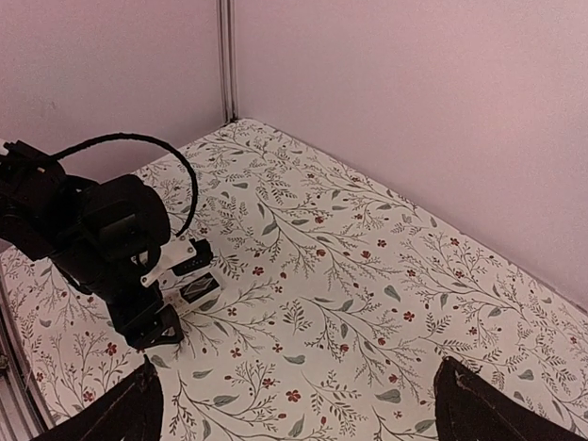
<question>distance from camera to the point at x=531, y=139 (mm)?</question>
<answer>Approximately 397 millimeters.</answer>
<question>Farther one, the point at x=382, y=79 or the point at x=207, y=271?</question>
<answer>Probably the point at x=382, y=79.</answer>
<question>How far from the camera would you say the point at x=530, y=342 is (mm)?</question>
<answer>I'd estimate 391 millimeters.</answer>
